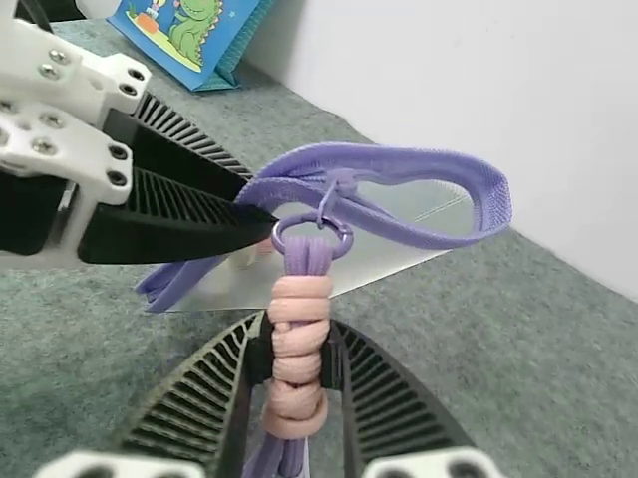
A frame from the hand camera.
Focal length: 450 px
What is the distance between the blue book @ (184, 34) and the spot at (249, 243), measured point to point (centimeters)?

49.9

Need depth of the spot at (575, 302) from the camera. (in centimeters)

45.4

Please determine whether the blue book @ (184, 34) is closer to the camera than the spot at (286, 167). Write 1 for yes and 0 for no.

0

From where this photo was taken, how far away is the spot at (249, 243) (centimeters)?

16.0

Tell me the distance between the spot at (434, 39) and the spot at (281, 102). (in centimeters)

21.2

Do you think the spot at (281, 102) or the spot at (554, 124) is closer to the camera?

spot at (554, 124)

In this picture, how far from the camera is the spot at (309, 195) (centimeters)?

15.0

